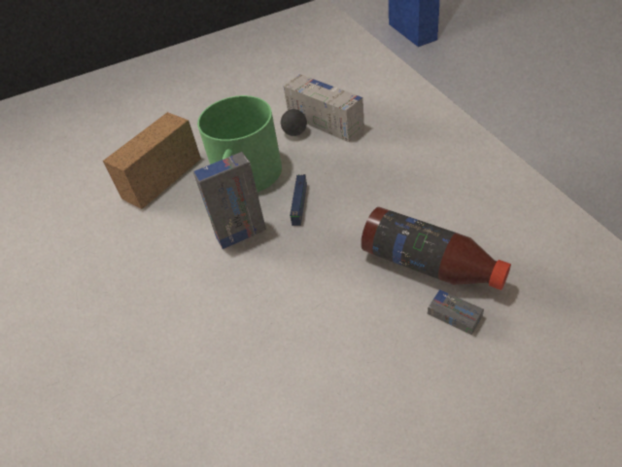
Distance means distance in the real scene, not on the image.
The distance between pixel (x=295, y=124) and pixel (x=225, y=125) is 101 millimeters.
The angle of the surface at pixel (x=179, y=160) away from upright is 0 deg.
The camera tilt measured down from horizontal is 47 deg.
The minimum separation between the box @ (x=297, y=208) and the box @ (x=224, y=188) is 33 millimeters.
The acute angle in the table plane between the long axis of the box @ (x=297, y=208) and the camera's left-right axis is 84 deg.
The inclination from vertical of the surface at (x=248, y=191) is 0 deg.
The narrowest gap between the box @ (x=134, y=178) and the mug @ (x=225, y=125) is 33 millimeters.
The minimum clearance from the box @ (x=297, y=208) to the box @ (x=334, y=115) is 104 millimeters.
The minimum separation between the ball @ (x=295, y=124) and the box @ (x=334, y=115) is 6 millimeters.
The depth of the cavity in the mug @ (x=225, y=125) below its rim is 89 millimeters.
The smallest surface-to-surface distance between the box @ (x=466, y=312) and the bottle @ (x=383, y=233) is 11 millimeters.
